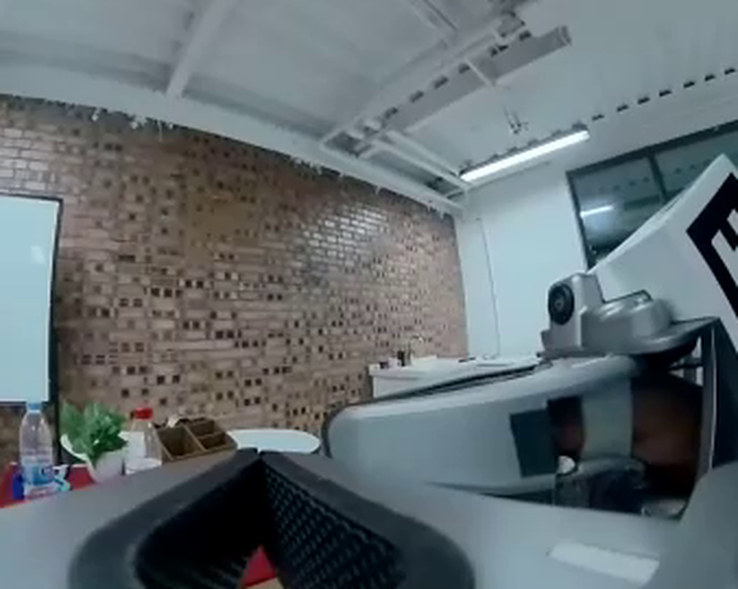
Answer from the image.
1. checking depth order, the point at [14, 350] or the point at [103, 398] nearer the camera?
point at [14, 350]
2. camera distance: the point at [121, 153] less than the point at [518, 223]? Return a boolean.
true
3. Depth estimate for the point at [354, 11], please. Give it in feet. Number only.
5.6
